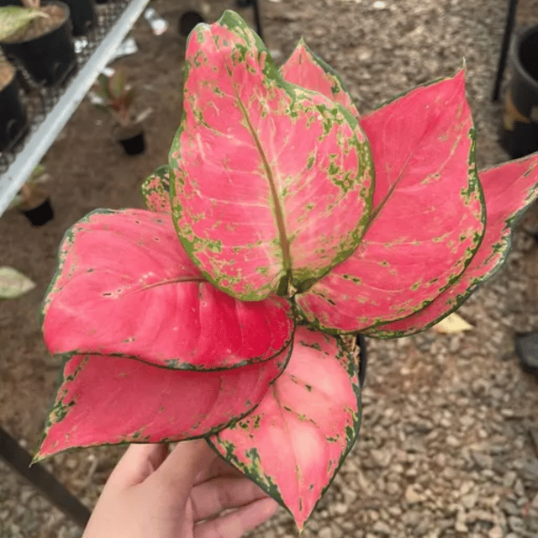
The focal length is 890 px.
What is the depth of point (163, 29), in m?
3.50
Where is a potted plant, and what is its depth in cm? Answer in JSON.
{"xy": [121, 110], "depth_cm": 280.7}
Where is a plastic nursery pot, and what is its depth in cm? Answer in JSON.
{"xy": [39, 213], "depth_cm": 265.2}
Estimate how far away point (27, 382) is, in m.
2.31
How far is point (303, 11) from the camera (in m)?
3.50
